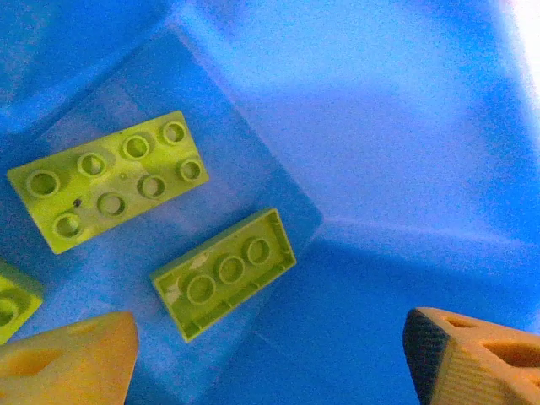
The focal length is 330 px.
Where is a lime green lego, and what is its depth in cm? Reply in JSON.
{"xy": [83, 190], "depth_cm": 11.5}
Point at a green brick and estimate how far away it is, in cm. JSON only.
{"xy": [21, 293], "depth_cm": 10.3}
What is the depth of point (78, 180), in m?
0.114
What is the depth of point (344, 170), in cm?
15.0
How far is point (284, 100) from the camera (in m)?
0.140
